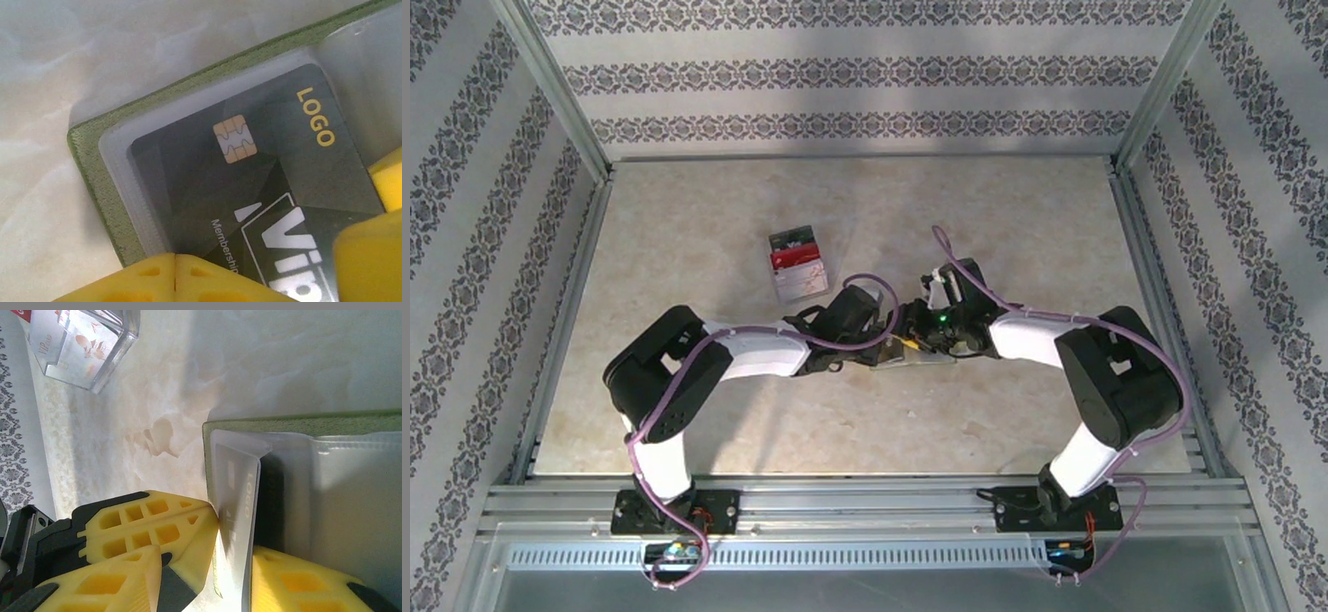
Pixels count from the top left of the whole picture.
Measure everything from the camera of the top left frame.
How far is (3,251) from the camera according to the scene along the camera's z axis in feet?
0.284

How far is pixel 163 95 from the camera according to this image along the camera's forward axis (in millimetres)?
103

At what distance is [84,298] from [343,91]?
0.312 ft

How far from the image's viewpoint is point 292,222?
0.085 meters

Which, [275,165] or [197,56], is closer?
[275,165]

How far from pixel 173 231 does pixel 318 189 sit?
0.121 ft

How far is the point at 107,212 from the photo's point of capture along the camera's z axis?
94mm

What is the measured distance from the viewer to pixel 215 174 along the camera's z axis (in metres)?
0.086

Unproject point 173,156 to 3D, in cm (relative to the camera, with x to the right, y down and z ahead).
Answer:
(-0.7, 0.1, 8.6)

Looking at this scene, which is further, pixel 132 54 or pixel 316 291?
pixel 132 54

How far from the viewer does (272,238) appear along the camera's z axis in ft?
0.279

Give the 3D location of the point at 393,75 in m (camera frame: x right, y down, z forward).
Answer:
(0.062, -0.025, 0.115)

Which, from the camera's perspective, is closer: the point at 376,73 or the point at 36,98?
the point at 36,98

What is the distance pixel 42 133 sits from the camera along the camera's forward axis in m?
0.093

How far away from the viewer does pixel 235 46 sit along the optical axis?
0.119m

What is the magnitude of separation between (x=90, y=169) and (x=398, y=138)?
0.321ft

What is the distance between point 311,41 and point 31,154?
0.091 metres
